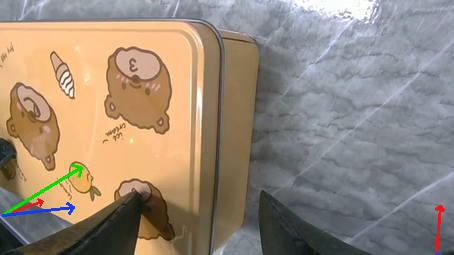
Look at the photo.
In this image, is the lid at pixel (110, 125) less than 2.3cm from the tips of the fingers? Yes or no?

no

